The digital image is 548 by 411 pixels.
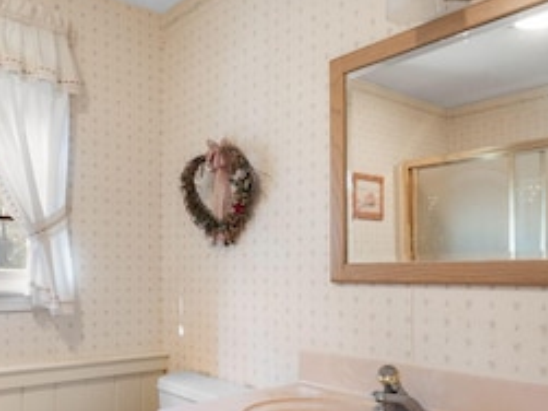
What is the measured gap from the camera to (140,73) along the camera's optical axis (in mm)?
2384

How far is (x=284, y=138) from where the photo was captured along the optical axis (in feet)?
6.29

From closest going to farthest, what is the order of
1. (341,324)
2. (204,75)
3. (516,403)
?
(516,403) → (341,324) → (204,75)

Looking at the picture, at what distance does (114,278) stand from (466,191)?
140cm

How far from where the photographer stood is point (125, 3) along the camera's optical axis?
2359mm

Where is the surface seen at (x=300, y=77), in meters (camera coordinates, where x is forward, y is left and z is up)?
(1.89, -0.06, 0.42)

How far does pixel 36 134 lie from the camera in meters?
1.98

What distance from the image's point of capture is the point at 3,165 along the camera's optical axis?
6.09 feet

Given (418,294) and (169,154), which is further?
(169,154)

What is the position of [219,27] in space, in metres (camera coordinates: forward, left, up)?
(2.21, 0.25, 0.70)

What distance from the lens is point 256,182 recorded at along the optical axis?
1.98 m

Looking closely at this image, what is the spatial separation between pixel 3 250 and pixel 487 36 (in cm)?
175

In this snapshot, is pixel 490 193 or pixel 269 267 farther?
pixel 269 267

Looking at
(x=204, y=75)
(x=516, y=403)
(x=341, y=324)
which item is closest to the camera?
(x=516, y=403)

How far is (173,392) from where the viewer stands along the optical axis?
197 centimetres

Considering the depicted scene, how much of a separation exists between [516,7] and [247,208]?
0.98m

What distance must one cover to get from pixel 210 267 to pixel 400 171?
2.89 ft

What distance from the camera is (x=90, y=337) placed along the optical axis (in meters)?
2.06

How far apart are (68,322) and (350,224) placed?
1184 mm

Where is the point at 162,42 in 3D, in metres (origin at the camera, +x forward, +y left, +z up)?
(2.48, 0.54, 0.73)

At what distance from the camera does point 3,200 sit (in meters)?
1.88

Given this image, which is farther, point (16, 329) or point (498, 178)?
point (16, 329)

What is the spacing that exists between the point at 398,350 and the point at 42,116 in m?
1.54
